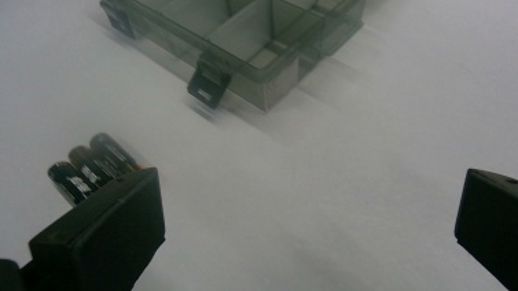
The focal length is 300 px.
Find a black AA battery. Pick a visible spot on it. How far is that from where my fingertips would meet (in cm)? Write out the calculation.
Where the fingertips would meet: pixel (303, 181), depth ≈ 11.2 cm
Black AA battery: pixel (74, 187), depth ≈ 17.4 cm
Ahead = object depth - fingertip depth = 17.4 - 11.2 = 6.2 cm
Right of the fingertips ≈ -12.9 cm
Down from the fingertips ≈ 0.7 cm
Distance = √(ahead² + right² + down²) = √(6.2² + (-12.9)² + 0.7²) = 14.3 cm
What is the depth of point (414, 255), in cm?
16.1
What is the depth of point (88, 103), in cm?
22.4
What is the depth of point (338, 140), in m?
0.199
